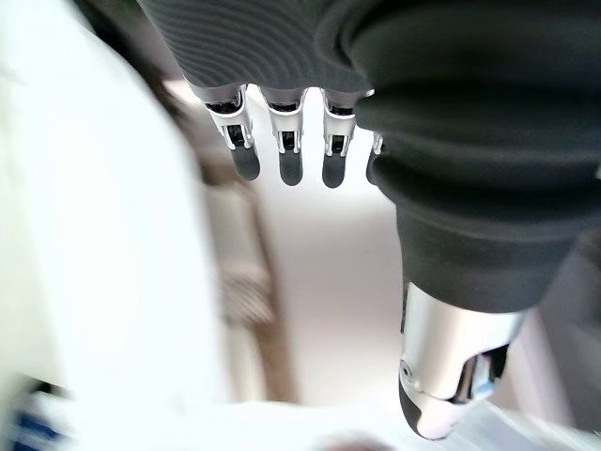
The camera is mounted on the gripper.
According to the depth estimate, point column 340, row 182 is 8 inches from the camera.
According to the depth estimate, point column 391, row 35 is 2 inches from the camera.
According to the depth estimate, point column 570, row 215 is 2 inches from the camera.
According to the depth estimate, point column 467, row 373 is 3 inches from the camera.
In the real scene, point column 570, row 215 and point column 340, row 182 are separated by 6 inches, point to point.
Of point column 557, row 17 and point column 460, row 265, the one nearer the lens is point column 557, row 17.
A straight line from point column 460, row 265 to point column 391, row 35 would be 2 inches long.
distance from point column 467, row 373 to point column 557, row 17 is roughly 3 inches
